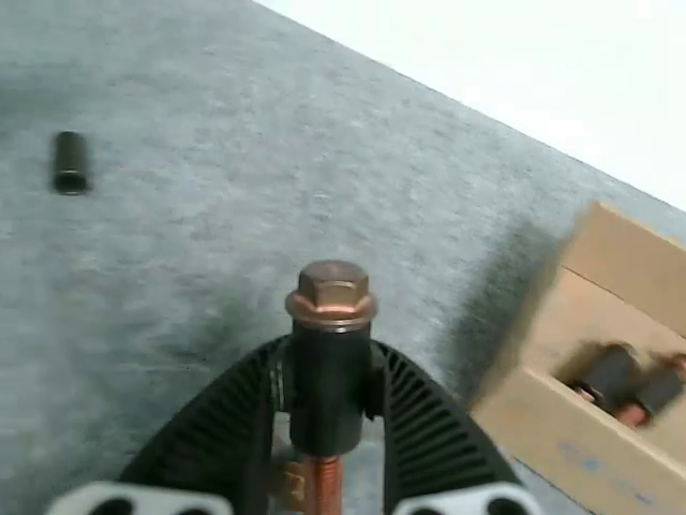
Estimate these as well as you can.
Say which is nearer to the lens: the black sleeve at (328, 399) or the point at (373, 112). The black sleeve at (328, 399).
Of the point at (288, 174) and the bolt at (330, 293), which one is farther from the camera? The point at (288, 174).
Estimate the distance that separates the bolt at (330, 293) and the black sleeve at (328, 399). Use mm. ~26 mm.
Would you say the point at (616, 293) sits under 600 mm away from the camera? Yes.
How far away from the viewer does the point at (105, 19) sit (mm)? ~382 mm.
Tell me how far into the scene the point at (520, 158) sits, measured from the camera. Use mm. ~395 mm.
